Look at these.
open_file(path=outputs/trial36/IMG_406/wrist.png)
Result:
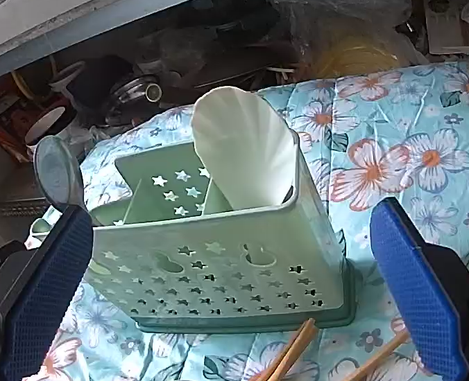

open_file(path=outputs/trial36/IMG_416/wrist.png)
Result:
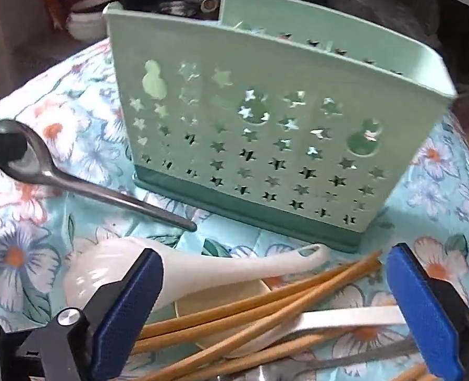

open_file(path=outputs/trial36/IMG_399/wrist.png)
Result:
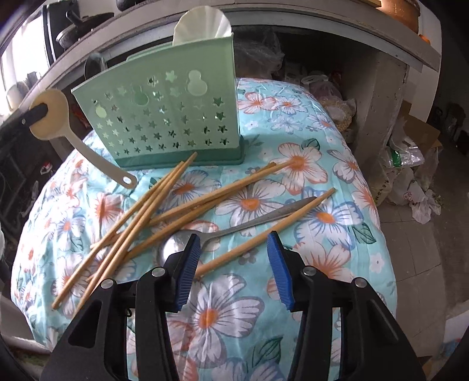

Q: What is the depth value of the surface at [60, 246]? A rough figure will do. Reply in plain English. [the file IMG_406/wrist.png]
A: The distance from the camera to the surface at [60, 246] comes out to 10 centimetres.
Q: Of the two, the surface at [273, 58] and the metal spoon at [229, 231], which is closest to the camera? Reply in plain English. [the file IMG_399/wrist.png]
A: Comparing the surface at [273, 58] and the metal spoon at [229, 231], the smaller distance from the camera belongs to the metal spoon at [229, 231].
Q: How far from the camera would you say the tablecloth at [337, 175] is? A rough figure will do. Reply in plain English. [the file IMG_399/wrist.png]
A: Seen from the camera, the tablecloth at [337, 175] lies at a depth of 17 centimetres.
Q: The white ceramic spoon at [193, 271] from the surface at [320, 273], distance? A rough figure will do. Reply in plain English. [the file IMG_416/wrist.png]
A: The distance from the white ceramic spoon at [193, 271] to the surface at [320, 273] is 8 centimetres.
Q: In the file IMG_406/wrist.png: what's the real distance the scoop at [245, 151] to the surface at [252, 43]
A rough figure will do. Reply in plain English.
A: The scoop at [245, 151] and the surface at [252, 43] are 64 centimetres apart.
